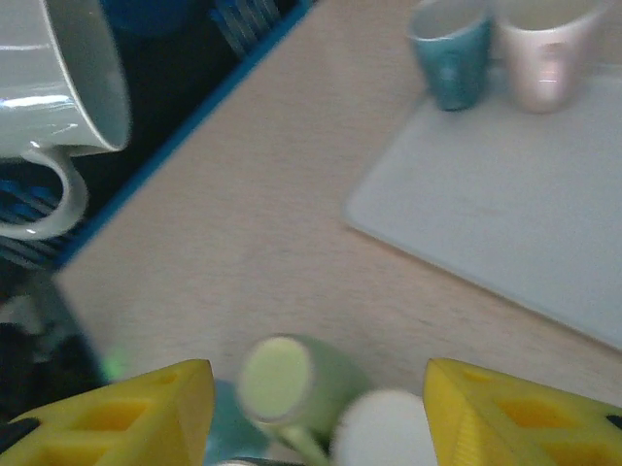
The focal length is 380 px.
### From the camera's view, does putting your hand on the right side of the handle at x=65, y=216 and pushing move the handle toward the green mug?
no

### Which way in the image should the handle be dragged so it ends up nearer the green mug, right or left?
right

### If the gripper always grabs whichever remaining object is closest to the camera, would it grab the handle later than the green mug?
no

